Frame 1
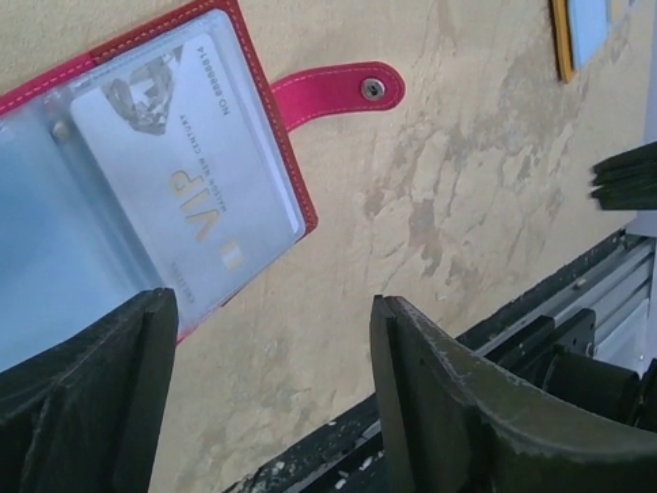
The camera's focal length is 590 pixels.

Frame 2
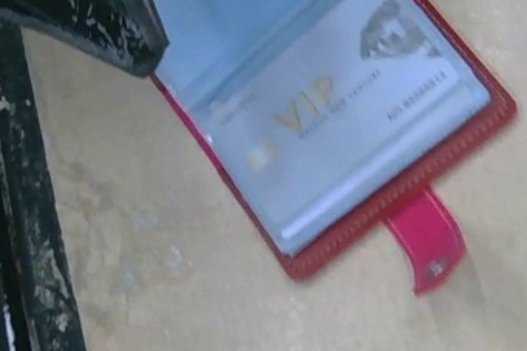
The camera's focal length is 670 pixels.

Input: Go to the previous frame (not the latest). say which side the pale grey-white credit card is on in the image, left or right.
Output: Left
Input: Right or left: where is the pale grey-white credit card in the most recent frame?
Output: Right
